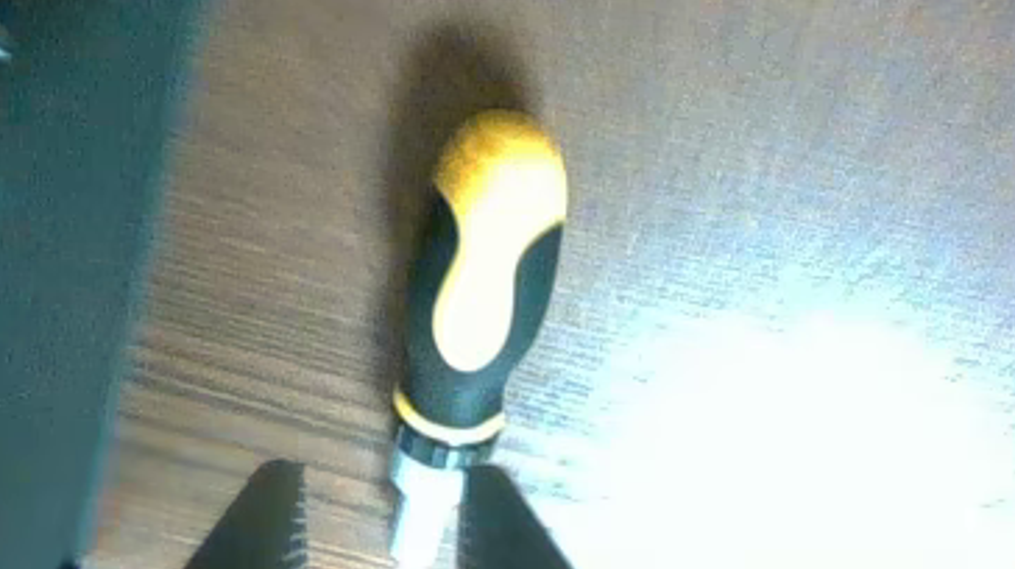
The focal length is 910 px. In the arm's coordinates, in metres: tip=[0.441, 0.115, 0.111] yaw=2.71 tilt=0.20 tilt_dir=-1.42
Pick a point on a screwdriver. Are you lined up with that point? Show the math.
Screwdriver: pixel (489, 246)
Where the gripper would land: (429, 246)
Error right in the picture ≈ 0.012 m
Error up in the picture ≈ 0.001 m
Picture right, in the arm's axes = (cos(yaw), sin(yaw)) = (cos(2.71), sin(2.71)) = (-0.908, 0.418)
Picture up, in the arm's axes = (-sin(yaw), cos(yaw)) = (-0.418, -0.908)
Move = error right × picture right + error up × picture up = 0.012 × (-0.908, 0.418) + 0.001 × (-0.418, -0.908) = (-0.011, 0.004) m
Goal = tip + move = (0.441, 0.115) + (-0.011, 0.004) = (0.430, 0.119) m
Length of the move = √((-0.011)² + 0.004²) = 0.012 m
Lined up (within 0.02 m)? 0.012 < 0.02, so yes
